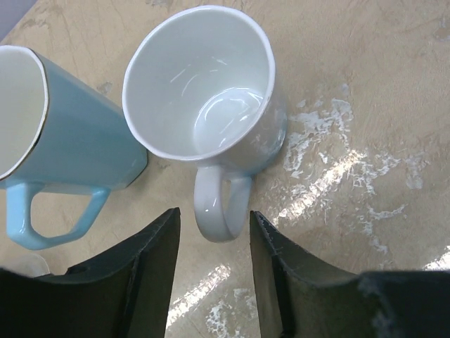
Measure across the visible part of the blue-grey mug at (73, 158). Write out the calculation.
Real size ≈ 10.2 cm
Edge pixels: (73, 77), (73, 240)
Size in the image = 240 - 77 = 163 px
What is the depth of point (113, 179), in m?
0.210
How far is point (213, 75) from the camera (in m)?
0.203
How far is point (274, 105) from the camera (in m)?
0.141
